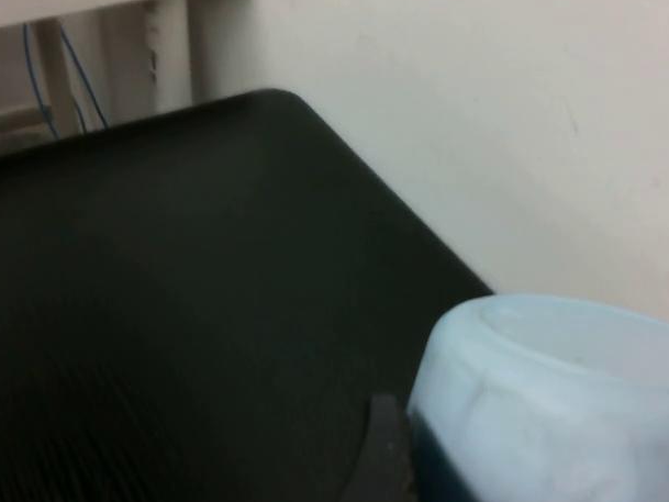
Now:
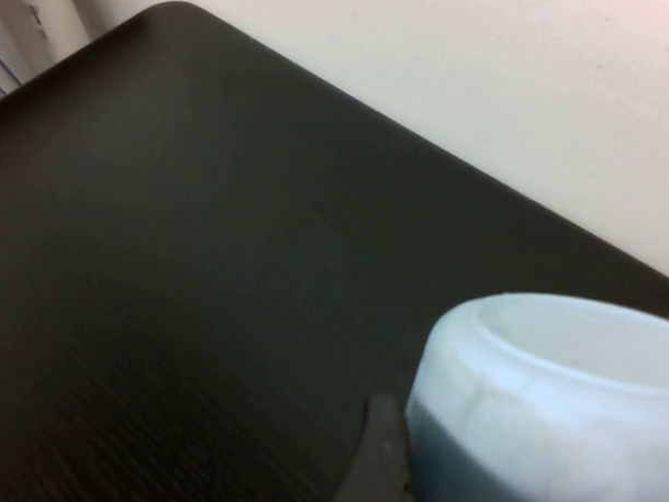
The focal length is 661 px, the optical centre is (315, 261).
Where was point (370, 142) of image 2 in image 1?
[431, 265]
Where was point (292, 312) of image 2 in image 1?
[326, 402]
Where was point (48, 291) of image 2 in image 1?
[106, 314]
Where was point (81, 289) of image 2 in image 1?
[137, 321]
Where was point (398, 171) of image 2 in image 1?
[450, 300]
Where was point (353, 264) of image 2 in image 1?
[391, 373]
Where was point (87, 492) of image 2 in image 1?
out of view
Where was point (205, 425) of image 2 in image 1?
[221, 486]
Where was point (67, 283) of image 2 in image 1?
[125, 312]
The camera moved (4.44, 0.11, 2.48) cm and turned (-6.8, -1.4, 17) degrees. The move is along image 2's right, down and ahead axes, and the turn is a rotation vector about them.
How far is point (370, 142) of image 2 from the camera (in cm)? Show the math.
Match in image 1: (431, 265)
Lens distortion: small
With the camera's turn undone = (431, 265) rotated by (6.8, 1.4, -17) degrees = (433, 150)
Disparity in x = 433 − 370 = 63 px
Pixels from centre = 433 − 315 = 118 px
Depth = (focal length × move right − pixels from centre × move ahead) / disparity = (661 × 4.44 − 118 × 2.48) / 63 = (2934.84 − 292.64) / 63 = 2642.2 / 63 = 41.9 cm
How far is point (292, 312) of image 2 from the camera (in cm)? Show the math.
Match in image 1: (326, 402)
Lens distortion: small
With the camera's turn undone = (326, 402) rotated by (6.8, 1.4, -17) degrees = (370, 311)
Disparity in x = 370 − 292 = 78 px
Pixels from centre = 370 − 315 = 55 px
Depth = (focal length × move right − pixels from centre × move ahead) / disparity = (661 × 4.44 − 55 × 2.48) / 78 = (2934.84 − 136.4) / 78 = 2798.44 / 78 = 35.9 cm
